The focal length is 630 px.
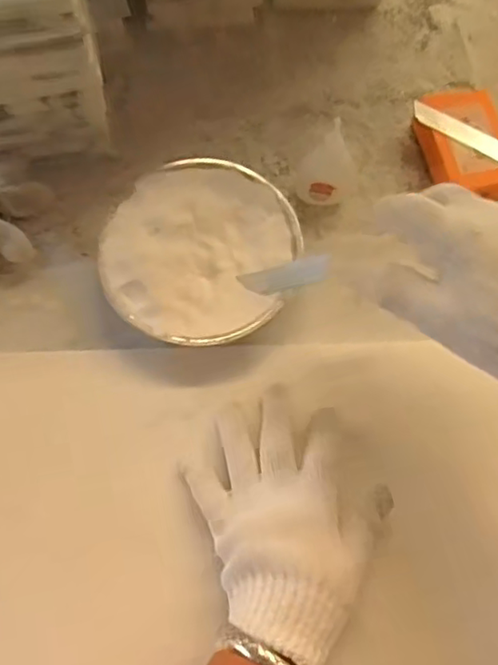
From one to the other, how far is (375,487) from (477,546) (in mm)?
103

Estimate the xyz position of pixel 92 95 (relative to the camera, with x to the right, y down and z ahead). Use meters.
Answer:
(-0.121, -0.183, 0.482)

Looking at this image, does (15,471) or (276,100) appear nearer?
(15,471)

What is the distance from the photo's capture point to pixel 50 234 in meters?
0.52

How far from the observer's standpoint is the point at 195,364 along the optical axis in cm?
48.6

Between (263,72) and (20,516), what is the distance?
1.439 feet

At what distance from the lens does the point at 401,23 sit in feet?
1.96

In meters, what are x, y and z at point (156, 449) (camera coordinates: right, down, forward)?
(-0.069, 0.087, 0.464)

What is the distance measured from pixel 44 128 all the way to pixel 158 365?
0.21 metres

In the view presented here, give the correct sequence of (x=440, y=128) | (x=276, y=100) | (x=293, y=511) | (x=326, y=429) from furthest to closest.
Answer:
(x=276, y=100), (x=440, y=128), (x=326, y=429), (x=293, y=511)

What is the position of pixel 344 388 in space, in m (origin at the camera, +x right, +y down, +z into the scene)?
(0.070, 0.041, 0.465)

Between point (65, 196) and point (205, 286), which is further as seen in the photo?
point (65, 196)

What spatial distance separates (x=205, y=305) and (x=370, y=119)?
23.4 centimetres

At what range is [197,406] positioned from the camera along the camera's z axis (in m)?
0.47

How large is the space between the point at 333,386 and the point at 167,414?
0.413 feet

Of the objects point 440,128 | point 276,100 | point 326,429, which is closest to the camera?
point 326,429

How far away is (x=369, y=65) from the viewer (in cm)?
58.3

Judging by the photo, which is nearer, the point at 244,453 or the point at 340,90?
the point at 244,453

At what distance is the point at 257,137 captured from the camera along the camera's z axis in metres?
0.56

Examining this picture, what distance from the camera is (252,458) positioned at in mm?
432

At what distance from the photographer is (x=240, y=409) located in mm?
456

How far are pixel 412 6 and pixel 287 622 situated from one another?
1.812 feet

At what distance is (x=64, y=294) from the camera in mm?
499
